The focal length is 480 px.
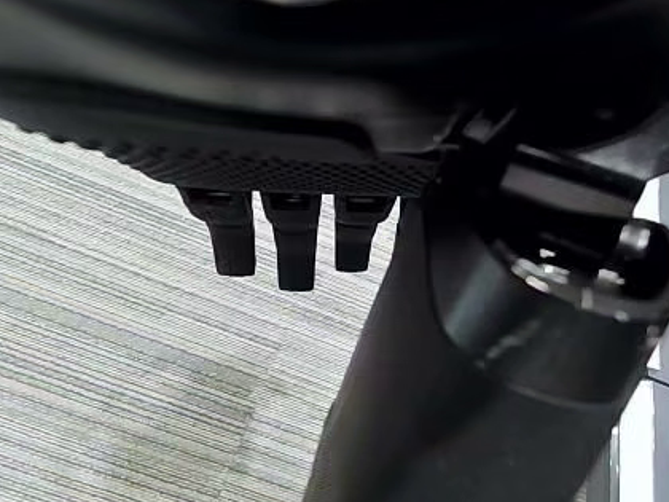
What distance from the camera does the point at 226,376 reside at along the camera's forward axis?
0.59m

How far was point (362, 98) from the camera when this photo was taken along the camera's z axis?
5.6 cm

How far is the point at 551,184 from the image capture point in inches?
2.35

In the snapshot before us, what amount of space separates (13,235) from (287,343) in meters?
0.36

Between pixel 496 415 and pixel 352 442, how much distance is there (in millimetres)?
26

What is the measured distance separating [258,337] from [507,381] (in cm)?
57.4

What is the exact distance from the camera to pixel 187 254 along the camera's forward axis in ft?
2.11

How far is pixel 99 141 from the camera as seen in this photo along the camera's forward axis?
66mm

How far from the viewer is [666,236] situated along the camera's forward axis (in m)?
0.06

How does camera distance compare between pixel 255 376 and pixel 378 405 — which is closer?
pixel 378 405

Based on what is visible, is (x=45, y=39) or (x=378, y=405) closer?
(x=45, y=39)

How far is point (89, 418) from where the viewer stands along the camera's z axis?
0.55 meters

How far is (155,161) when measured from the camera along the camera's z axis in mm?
72

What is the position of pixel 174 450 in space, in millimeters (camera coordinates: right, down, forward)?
(-182, 227, 545)

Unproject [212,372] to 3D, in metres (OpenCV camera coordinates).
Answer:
(-0.148, 0.148, 0.586)

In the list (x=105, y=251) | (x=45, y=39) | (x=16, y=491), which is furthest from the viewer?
(x=105, y=251)

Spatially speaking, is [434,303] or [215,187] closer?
[434,303]

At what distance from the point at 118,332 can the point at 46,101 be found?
1.930ft

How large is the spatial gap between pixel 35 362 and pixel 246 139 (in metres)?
0.61

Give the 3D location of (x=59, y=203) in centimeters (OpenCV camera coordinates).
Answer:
(-35.3, -6.0, 64.4)

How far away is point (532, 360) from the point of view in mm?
59

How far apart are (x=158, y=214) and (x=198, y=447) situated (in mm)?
306

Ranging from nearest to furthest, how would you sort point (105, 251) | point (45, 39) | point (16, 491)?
point (45, 39), point (16, 491), point (105, 251)
